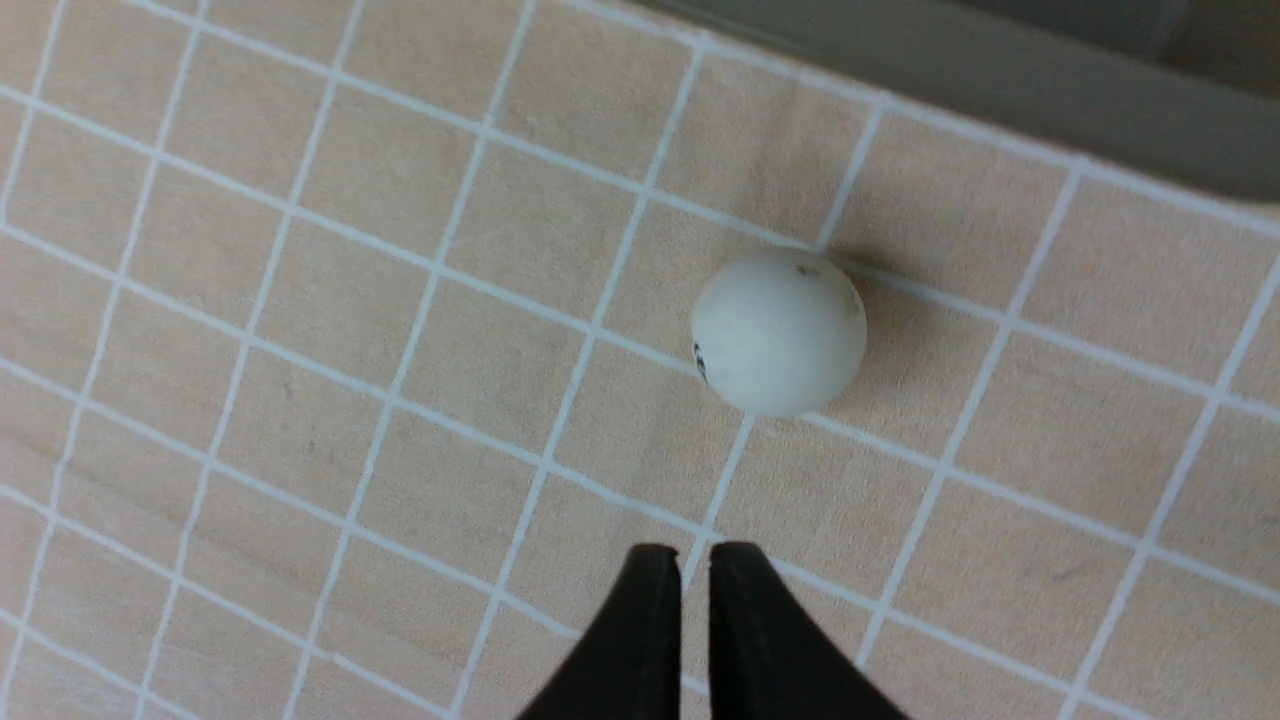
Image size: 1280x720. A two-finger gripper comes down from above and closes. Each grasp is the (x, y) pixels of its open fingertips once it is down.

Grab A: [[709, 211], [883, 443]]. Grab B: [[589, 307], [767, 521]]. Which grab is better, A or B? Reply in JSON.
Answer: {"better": "A", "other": "misses"}

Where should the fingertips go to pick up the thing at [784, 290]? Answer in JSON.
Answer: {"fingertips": [[778, 208], [789, 455]]}

